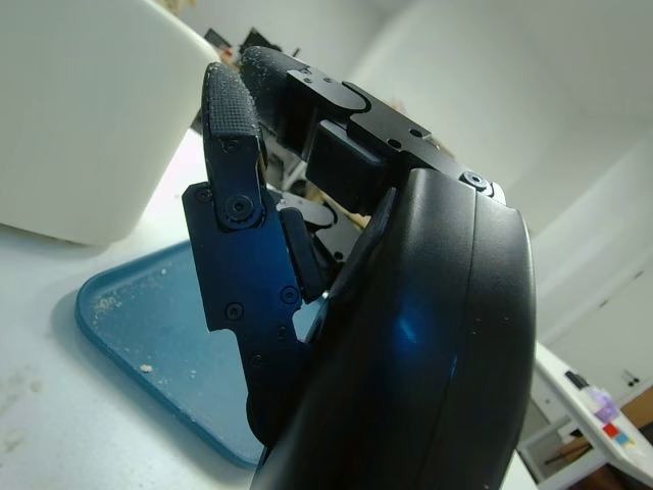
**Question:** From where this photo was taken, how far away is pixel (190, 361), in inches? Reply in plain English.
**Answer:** Pixel (190, 361) appears at a camera distance of 6.7 in.

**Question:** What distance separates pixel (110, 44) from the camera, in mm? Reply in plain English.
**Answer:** Pixel (110, 44) sits 128 mm from the camera.

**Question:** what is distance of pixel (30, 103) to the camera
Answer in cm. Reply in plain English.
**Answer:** The distance between the lens and pixel (30, 103) is 12.9 cm.

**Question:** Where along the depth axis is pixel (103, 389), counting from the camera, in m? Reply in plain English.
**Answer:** Measured from the camera, pixel (103, 389) is 0.133 m away.

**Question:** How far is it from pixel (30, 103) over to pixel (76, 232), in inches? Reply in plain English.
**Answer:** Pixel (76, 232) lies at a distance from pixel (30, 103) of about 2.7 in.

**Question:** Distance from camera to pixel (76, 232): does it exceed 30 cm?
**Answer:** nope

